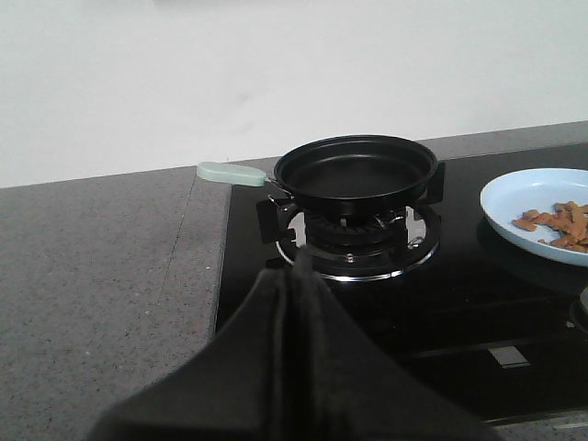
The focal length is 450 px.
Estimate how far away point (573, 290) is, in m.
0.392
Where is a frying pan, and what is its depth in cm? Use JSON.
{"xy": [356, 175], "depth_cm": 50.7}
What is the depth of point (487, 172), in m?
0.613
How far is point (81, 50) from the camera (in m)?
0.651
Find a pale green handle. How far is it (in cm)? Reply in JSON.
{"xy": [217, 172], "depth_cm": 41.4}
